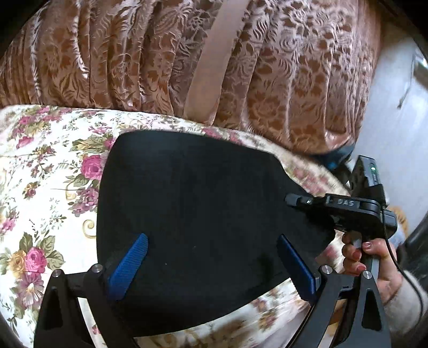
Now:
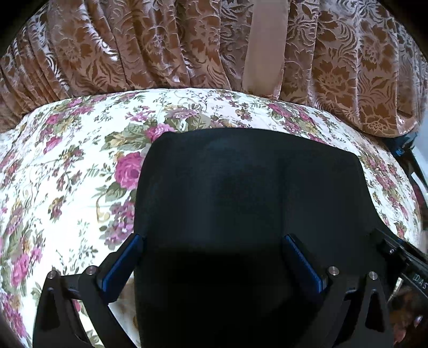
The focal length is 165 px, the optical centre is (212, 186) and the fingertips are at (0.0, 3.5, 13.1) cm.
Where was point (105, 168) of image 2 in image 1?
[73, 164]
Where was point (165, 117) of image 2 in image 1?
[119, 133]
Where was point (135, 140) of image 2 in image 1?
[96, 146]
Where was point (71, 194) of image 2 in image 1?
[44, 180]
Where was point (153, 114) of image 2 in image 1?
[110, 129]
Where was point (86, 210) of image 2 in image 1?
[57, 192]
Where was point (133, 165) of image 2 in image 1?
[95, 163]
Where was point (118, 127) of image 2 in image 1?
[83, 135]
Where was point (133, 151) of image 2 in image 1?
[95, 154]
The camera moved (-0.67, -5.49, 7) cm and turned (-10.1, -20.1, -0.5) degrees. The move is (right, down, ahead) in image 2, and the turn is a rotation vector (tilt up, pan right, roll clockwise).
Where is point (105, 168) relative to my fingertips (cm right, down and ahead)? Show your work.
Match in image 1: (73, 164)
Lens distortion: too large to triangulate
Depth by eye ≈ 18.3 cm
Right of the camera ≈ -14.2 cm
Down from the camera ≈ -2.3 cm
Offset = (right, down, depth) − fingertips = (-14.2, -2.3, 18.3) − (0.0, 3.5, 13.1) = (-14.2, -5.8, 5.2) cm
Between the fingers? no
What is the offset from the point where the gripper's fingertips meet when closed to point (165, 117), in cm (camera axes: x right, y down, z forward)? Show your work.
Match in image 1: (119, 133)
Lens distortion: too large to triangulate
Depth by eye ≈ 27.3 cm
Right of the camera ≈ -8.7 cm
Down from the camera ≈ -12.7 cm
Offset = (right, down, depth) − fingertips = (-8.7, -12.7, 27.3) − (0.0, 3.5, 13.1) = (-8.7, -16.2, 14.2) cm
Between the fingers? no
